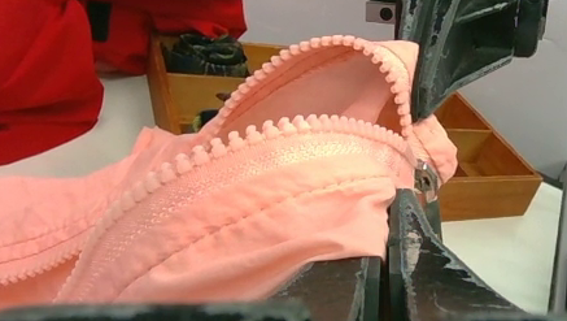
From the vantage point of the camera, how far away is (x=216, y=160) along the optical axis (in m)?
0.120

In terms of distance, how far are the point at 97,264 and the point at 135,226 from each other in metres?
0.014

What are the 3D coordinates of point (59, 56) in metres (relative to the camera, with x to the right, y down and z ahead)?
(-0.163, -0.078, 0.453)

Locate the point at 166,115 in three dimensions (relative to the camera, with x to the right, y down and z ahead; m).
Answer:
(-0.095, -0.039, 0.501)

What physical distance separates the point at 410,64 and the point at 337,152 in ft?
0.198

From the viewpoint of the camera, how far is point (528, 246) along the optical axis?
515 millimetres

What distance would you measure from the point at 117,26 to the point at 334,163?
49.3 cm

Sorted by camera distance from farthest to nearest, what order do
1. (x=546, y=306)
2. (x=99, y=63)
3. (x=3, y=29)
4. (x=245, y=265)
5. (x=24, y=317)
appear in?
(x=99, y=63) > (x=546, y=306) > (x=3, y=29) > (x=245, y=265) > (x=24, y=317)

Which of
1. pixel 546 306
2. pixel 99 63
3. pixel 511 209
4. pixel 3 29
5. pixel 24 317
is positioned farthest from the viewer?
pixel 99 63

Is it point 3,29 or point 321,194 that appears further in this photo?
point 3,29

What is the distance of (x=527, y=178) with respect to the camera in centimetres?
52.2

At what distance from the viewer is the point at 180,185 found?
0.121 meters

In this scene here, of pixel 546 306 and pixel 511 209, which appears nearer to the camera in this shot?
pixel 546 306

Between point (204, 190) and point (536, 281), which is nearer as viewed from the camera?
point (204, 190)

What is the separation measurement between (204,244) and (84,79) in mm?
399

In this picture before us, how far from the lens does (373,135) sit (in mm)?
129

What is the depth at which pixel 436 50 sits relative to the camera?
172 mm

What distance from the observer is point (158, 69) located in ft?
1.814

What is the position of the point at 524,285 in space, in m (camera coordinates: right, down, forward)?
(0.211, 0.111, 0.468)

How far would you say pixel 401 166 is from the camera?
13.9 cm

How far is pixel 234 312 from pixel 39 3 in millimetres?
449

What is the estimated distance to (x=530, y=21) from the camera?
0.699 feet

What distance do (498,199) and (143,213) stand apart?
470mm
